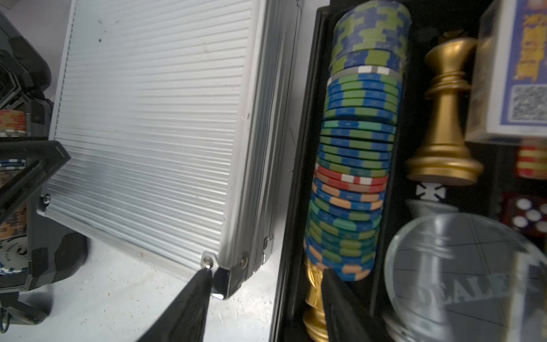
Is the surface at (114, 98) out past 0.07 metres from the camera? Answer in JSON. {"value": true}
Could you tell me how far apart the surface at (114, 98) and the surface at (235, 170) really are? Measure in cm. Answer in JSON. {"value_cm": 11.9}
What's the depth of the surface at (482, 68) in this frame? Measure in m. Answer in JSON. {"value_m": 0.091}
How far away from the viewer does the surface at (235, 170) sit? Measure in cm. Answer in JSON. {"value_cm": 9.3}
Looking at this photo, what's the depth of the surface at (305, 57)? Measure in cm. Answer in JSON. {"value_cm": 15.6}
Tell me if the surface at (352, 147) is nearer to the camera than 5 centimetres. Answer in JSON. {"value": false}
